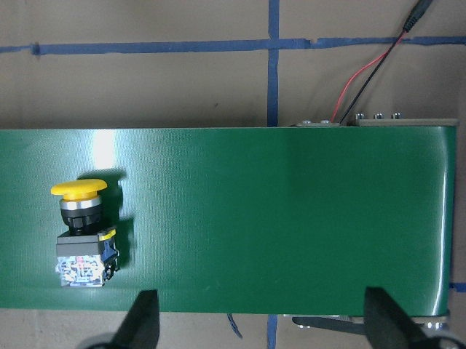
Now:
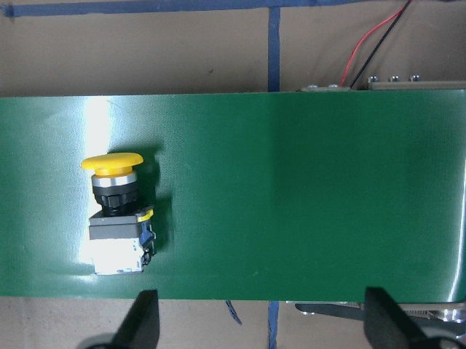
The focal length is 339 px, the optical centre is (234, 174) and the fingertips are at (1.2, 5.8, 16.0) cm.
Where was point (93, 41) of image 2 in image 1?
[108, 77]
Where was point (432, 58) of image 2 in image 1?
[414, 95]
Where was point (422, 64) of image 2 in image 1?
[405, 100]
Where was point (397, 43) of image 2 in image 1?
[383, 82]
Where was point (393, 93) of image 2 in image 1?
[377, 129]
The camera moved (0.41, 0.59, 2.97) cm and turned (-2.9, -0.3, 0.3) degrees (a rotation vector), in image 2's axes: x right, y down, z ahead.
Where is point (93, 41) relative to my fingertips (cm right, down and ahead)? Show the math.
Match in image 1: (108, 77)
Lens distortion: small
With the camera's turn undone = (108, 77) rotated by (2.9, 0.3, -0.3) degrees = (107, 59)
Disparity in y = 59 - 41 = 18 px
Pixels from centre = 59 - 174 = -115 px
Depth = (focal length * move down - pixels from centre * move ahead) / disparity = (339 * 0.59 - (-115) * 2.97) / 18 = (200.01 - (-341.55)) / 18 = 541.56 / 18 = 30.1 cm
Right of the camera = (x - centre x) * depth / focal length = (93 - 234) * 30.1 / 339 = -12.5 cm
Down from the camera = (y - centre y) * depth / focal length = (41 - 174) * 30.1 / 339 = -11.8 cm
Offset = (right, down, depth) - fingertips = (-12.5, -11.8, 30.1) - (1.2, 5.8, 16.0) = (-13.7, -17.6, 14.1) cm
Between the fingers? no
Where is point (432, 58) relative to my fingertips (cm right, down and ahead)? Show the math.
Match in image 1: (414, 95)
Lens distortion: small
With the camera's turn undone = (414, 95) rotated by (2.9, 0.3, -0.3) degrees = (418, 75)
Disparity in y = 75 - 58 = 17 px
Pixels from centre = 75 - 174 = -99 px
Depth = (focal length * move down - pixels from centre * move ahead) / disparity = (339 * 0.59 - (-99) * 2.97) / 17 = (200.01 - (-294.03)) / 17 = 494.04 / 17 = 29.1 cm
Right of the camera = (x - centre x) * depth / focal length = (432 - 234) * 29.1 / 339 = 17.0 cm
Down from the camera = (y - centre y) * depth / focal length = (58 - 174) * 29.1 / 339 = -10.0 cm
Offset = (right, down, depth) - fingertips = (17.0, -10.0, 29.1) - (1.2, 5.8, 16.0) = (15.8, -15.8, 13.1) cm
Between the fingers? no
